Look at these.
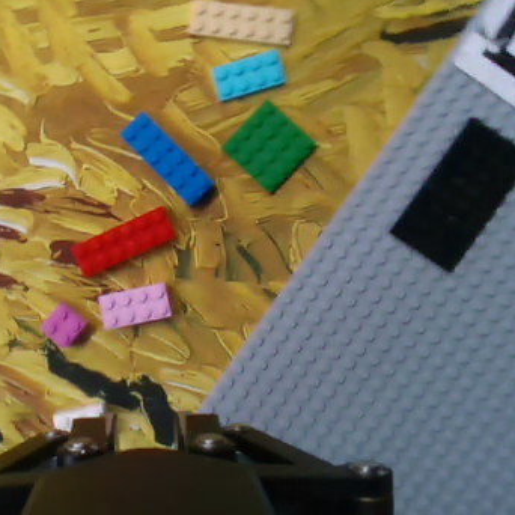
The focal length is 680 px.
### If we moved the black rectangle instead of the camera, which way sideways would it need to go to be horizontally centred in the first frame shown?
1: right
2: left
2

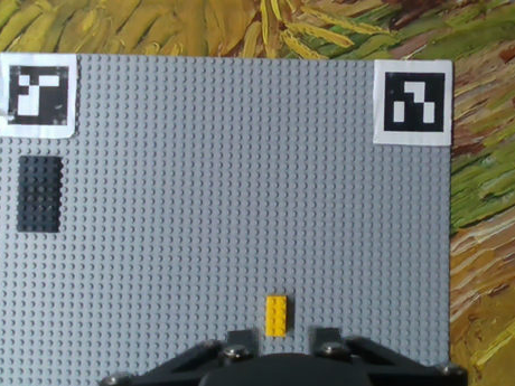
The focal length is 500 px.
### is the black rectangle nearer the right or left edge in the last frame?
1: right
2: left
2

